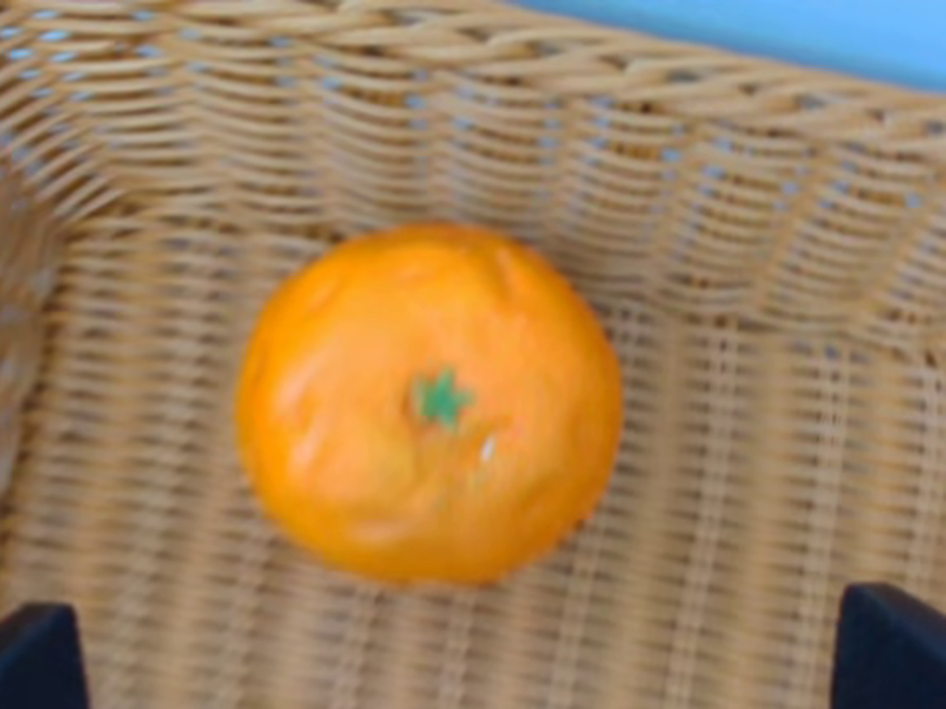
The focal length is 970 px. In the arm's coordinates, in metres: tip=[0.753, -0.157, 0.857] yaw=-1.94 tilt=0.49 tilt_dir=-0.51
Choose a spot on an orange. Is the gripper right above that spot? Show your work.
Orange: pixel (429, 396)
Going straight down, the gripper lands at: (425, 594)
Gap right in the image ≈ 0.000 m
Gap up in the image ≈ 0.036 m
Image right, in the arm's axes = (cos(yaw), sin(yaw)) = (cos(-1.94), sin(-1.94)) = (-0.361, -0.933)
Image up, in the arm's axes = (-sin(yaw), cos(yaw)) = (0.933, -0.361)
Move = gap right · image right + gap up · image up = 0.000 · (-0.361, -0.933) + 0.036 · (0.933, -0.361) = (0.034, -0.013) m
New position = tip + move = (0.753, -0.157) + (0.034, -0.013) = (0.787, -0.170) m
Length of the move = √(0.034² + (-0.013)²) = 0.036 m
Lined up (within 0.02 m)? 0.036 ≥ 0.02, so no
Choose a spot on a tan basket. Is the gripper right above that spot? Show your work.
Tan basket: pixel (125, 166)
Going straight down, the gripper lands at: (425, 594)
Gap right in the image ≈ -0.065 m
Gap up in the image ≈ 0.094 m
Image right, in the arm's axes = (cos(yaw), sin(yaw)) = (cos(-1.94), sin(-1.94)) = (-0.361, -0.933)
Image up, in the arm's axes = (-sin(yaw), cos(yaw)) = (0.933, -0.361)
Move = gap right · image right + gap up · image up = -0.065 · (-0.361, -0.933) + 0.094 · (0.933, -0.361) = (0.111, 0.027) m
New position = tip + move = (0.753, -0.157) + (0.111, 0.027) = (0.864, -0.130) m
Length of the move = √(0.111² + 0.027²) = 0.114 m
Lined up (within 0.02 m)? 0.114 ≥ 0.02, so no
